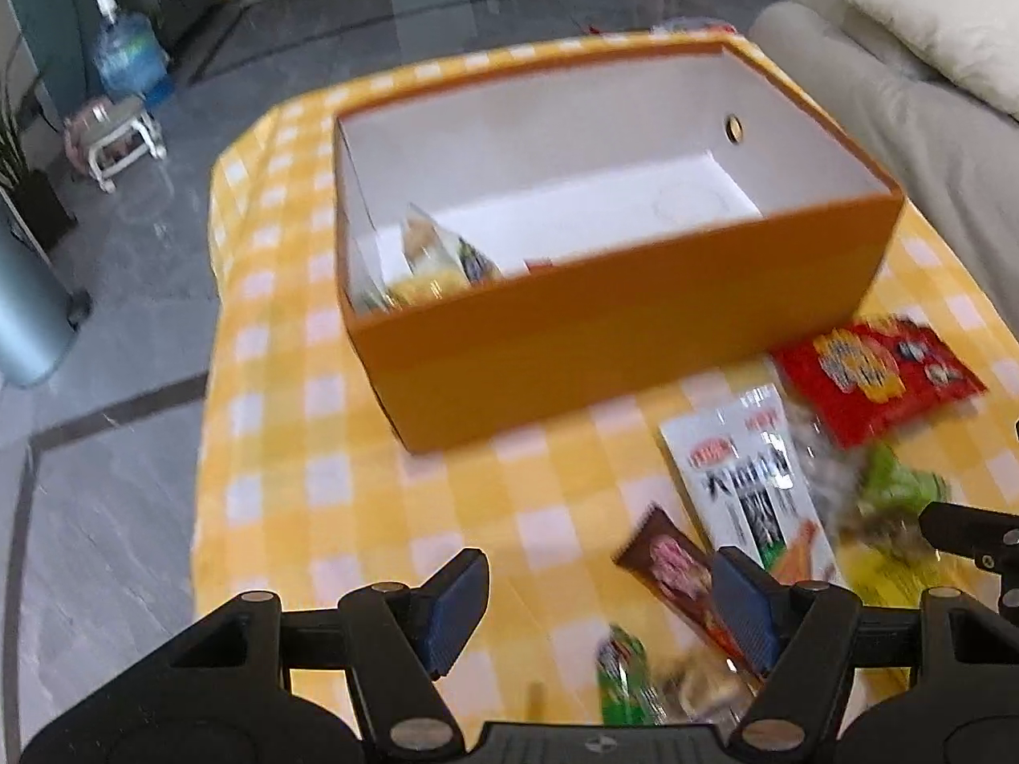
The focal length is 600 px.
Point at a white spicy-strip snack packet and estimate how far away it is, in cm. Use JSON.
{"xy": [737, 462], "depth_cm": 28.8}
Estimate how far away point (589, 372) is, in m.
0.309
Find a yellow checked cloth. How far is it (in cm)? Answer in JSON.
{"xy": [314, 505], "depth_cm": 30.4}
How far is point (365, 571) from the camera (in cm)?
28.6
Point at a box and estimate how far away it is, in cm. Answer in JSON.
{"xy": [732, 227], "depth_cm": 25.7}
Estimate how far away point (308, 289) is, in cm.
39.6
